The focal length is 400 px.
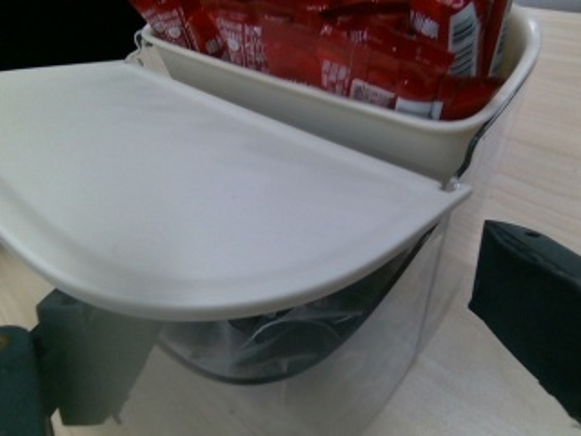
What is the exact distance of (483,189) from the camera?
0.838 ft

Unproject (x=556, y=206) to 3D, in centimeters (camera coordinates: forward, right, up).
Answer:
(23.8, 16.1, 0.7)

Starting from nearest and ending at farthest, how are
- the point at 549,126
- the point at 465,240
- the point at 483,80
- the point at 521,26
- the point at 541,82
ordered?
the point at 483,80
the point at 521,26
the point at 465,240
the point at 549,126
the point at 541,82

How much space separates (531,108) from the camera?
297 millimetres

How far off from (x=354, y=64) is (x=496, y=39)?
0.050 m

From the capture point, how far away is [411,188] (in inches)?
4.06

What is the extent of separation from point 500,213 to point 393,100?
0.169 metres

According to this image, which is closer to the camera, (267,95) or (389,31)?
(389,31)

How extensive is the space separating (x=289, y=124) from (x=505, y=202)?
0.176 meters

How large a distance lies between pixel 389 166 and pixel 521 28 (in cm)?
6.6

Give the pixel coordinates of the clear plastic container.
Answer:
(331,364)

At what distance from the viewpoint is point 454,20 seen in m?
0.107

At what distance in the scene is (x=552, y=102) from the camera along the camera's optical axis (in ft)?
0.974

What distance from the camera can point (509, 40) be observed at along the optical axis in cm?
12.9

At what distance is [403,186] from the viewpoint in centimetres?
10.1

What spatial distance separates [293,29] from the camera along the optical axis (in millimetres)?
120

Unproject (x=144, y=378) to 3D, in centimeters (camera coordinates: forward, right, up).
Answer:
(21.5, -8.0, -8.8)

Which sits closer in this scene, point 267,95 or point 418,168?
point 418,168
